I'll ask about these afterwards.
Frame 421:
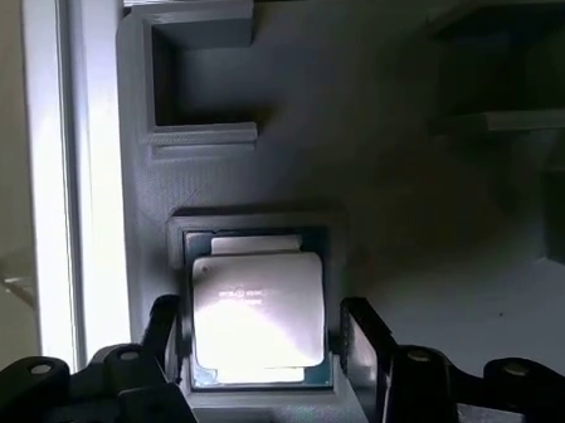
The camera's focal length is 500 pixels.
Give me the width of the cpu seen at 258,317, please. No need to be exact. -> around 4 cm
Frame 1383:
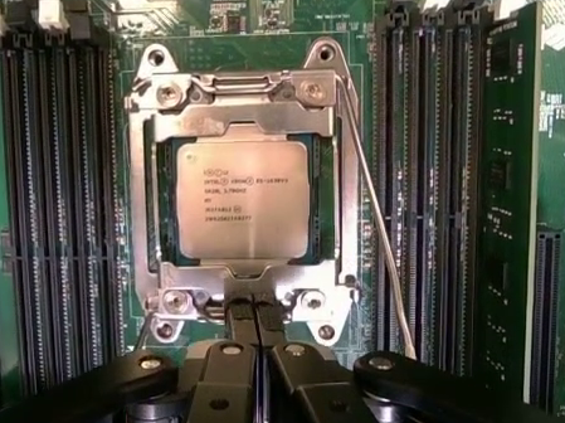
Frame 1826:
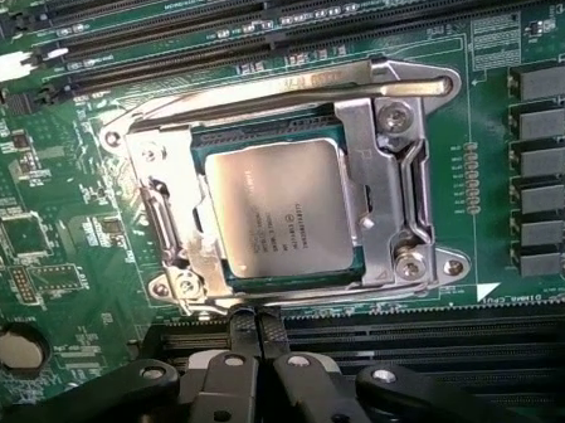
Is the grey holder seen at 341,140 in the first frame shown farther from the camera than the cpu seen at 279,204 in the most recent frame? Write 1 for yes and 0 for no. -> 1
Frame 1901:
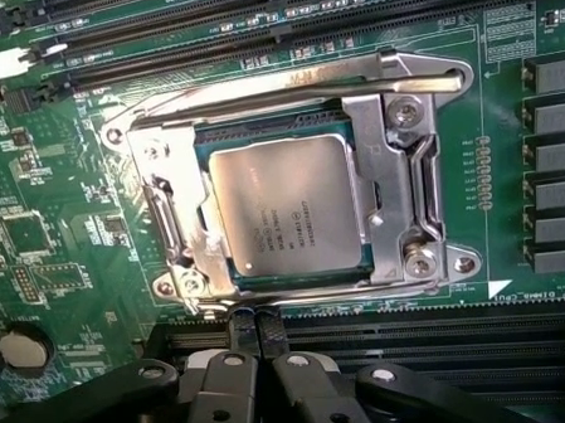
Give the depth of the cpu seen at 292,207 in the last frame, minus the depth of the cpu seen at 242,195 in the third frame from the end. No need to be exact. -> -2 cm
